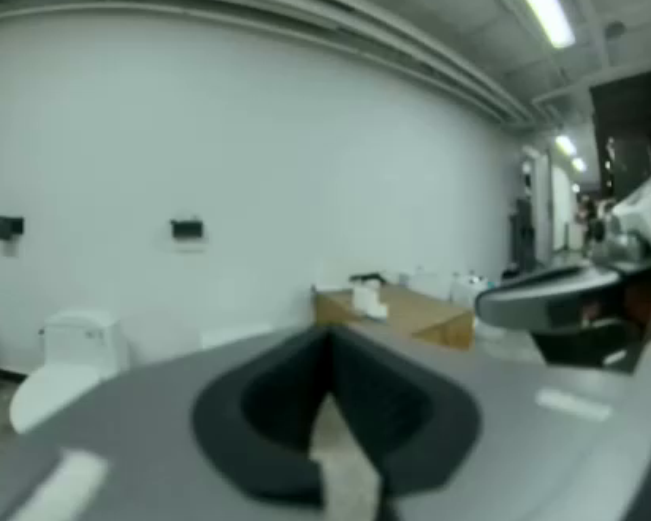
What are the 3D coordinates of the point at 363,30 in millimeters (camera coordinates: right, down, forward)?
(274, -1576, 1165)

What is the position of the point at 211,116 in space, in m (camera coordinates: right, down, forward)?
(-0.692, -0.830, 1.162)

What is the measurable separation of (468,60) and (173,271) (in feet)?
9.10

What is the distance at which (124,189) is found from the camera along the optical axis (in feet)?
3.40

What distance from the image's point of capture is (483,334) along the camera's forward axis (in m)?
1.82

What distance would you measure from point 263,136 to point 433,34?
6.585 ft

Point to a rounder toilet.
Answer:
(68,361)

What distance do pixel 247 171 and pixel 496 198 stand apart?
3.13 metres

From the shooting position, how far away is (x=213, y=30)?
40.00 inches

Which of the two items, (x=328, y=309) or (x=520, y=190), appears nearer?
(x=328, y=309)

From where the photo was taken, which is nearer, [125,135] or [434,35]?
[125,135]

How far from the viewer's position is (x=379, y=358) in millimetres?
74

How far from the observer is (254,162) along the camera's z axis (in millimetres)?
1333

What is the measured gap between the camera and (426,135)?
1972mm

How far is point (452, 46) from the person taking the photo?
1654mm

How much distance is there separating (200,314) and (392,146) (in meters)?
1.88

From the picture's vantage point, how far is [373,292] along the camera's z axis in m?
1.32

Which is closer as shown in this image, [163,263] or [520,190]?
[163,263]
